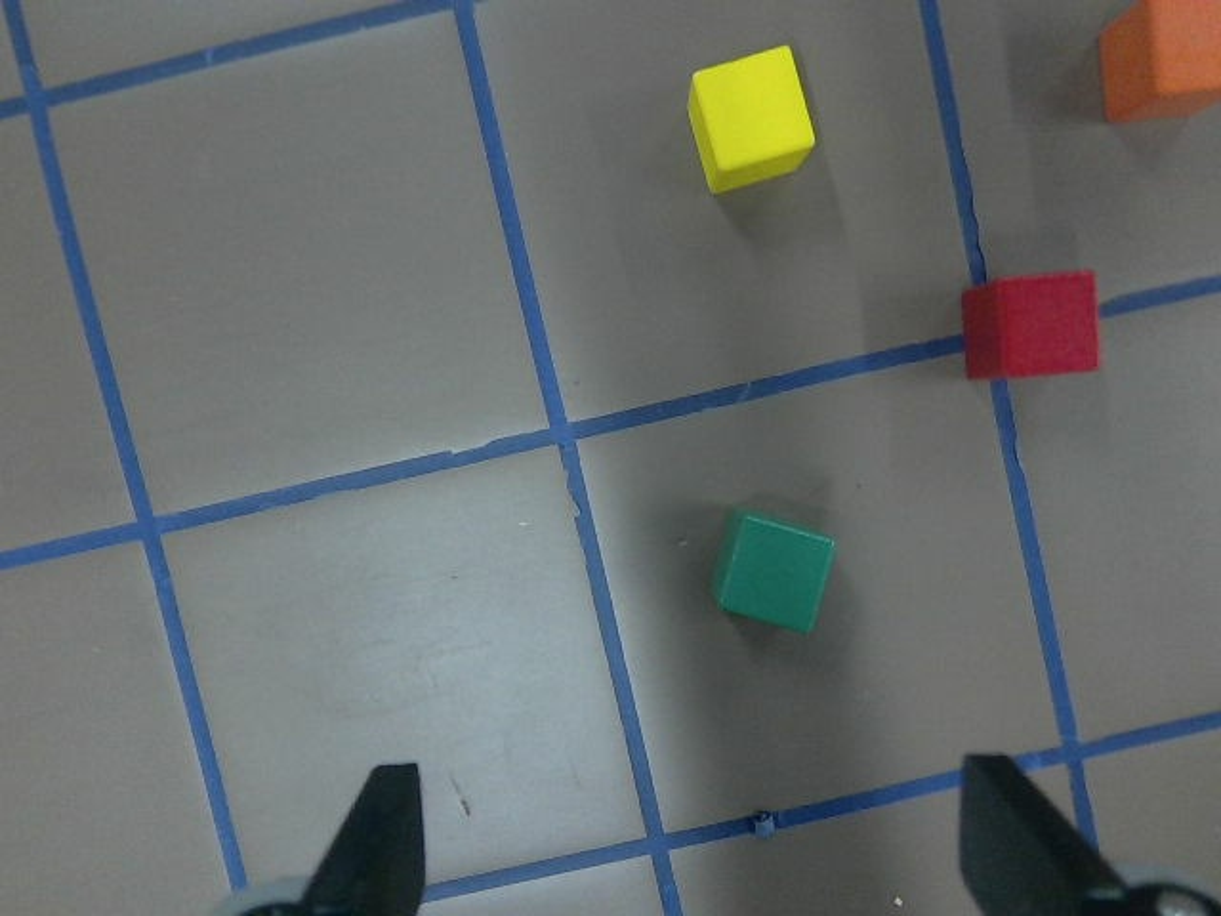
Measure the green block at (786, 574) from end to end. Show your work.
Physical size ≈ 5.3 cm
Opposite edges: (721, 556), (823, 585)
Size in pixels = √((823 - 721)² + (585 - 556)²) = 106 px
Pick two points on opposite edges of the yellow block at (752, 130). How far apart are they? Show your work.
Physical size ≈ 5.7 cm
Opposite edges: (733, 61), (766, 177)
Size in pixels = √((766 - 733)² + (177 - 61)²) = 121 px
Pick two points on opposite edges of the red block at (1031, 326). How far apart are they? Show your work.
Physical size ≈ 4.8 cm
Opposite edges: (1027, 278), (1035, 375)
Size in pixels = √((1035 - 1027)² + (375 - 278)²) = 97 px
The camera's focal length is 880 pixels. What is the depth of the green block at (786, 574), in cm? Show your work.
Depth = focal length × physical size / size in pixels = 880 × 5.3 / 106 = 44.0 cm
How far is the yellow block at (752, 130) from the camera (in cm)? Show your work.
Depth = focal length × physical size / size in pixels = 880 × 5.7 / 121 = 41.5 cm
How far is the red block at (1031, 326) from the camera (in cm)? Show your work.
Depth = focal length × physical size / size in pixels = 880 × 4.8 / 97 = 43.5 cm
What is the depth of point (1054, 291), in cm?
43.2
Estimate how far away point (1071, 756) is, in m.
0.497
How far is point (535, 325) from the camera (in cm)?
48.4
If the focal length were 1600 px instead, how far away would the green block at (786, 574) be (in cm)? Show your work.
Depth = focal length × physical size / size in pixels = 1600 × 5.3 / 106 = 80.0 cm
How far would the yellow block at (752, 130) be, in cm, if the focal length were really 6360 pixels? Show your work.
Depth = focal length × physical size / size in pixels = 6360 × 5.7 / 121 = 299.6 cm
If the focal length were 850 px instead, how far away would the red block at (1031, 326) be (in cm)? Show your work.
Depth = focal length × physical size / size in pixels = 850 × 4.8 / 97 = 42.1 cm
